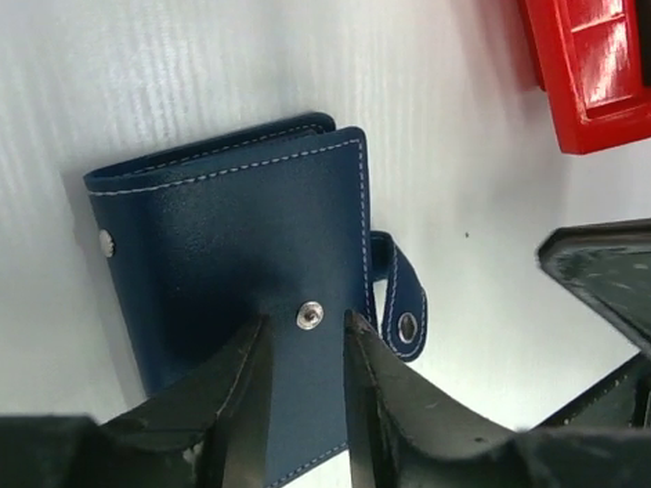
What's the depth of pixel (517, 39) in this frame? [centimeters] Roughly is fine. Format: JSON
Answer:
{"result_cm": 21}
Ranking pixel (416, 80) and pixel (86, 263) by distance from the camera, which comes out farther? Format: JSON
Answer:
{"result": "pixel (416, 80)"}
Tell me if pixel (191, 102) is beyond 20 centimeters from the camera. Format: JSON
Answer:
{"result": false}
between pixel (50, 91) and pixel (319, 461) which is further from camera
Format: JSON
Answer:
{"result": "pixel (319, 461)"}
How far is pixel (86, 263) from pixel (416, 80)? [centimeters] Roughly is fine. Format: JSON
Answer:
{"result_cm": 12}
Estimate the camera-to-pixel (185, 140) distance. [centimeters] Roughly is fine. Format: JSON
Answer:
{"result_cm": 14}
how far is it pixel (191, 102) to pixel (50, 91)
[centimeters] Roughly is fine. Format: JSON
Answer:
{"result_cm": 3}
